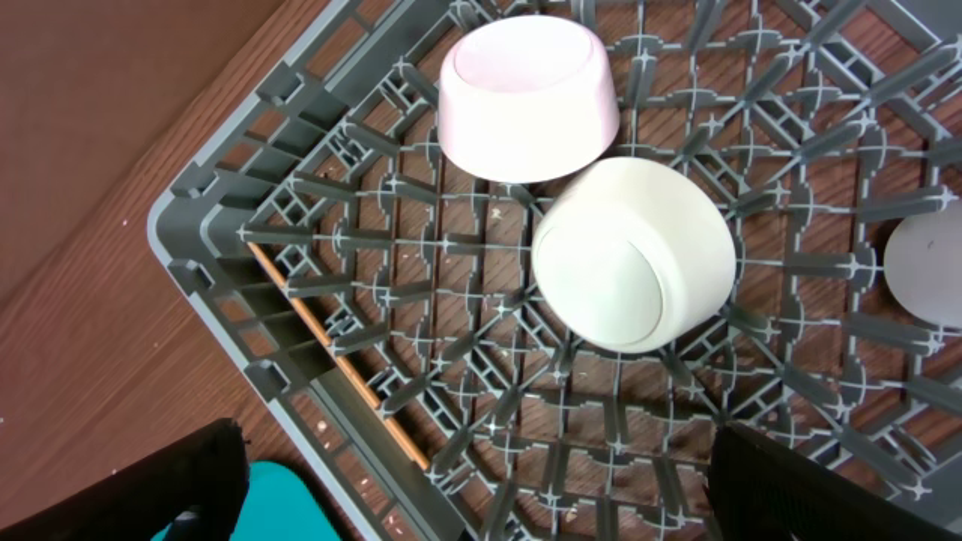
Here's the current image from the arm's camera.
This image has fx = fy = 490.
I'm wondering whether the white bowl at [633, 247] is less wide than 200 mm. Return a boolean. true
